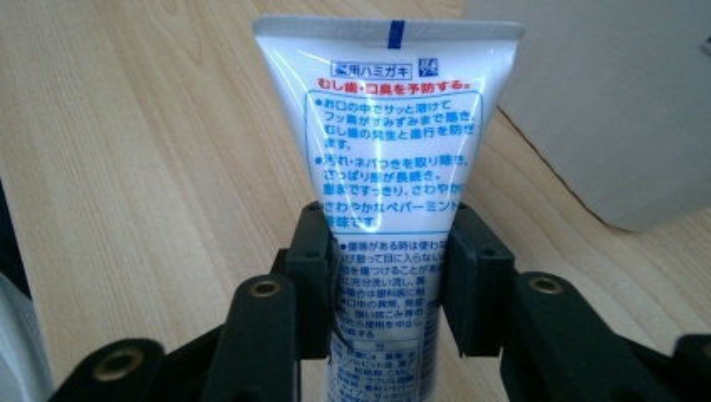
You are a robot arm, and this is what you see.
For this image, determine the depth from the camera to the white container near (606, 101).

13.3 cm

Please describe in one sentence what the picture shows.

A black gripper holds a white tube printed with Japanese text above a surface with a light wood grain.

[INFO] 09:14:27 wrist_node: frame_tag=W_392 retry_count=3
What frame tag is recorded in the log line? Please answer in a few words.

W_392

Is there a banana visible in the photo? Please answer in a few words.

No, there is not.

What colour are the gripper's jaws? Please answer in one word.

Black

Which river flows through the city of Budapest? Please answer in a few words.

The Danube

